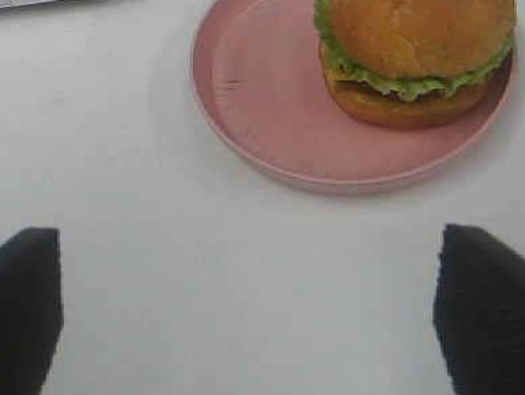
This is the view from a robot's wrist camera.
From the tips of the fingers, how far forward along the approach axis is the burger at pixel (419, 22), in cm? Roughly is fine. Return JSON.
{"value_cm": 24}
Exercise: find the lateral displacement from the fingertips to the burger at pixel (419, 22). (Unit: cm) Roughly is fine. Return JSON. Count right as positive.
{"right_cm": 9}
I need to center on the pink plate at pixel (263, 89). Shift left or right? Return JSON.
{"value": "right"}
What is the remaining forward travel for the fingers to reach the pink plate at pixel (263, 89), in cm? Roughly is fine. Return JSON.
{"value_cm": 33}
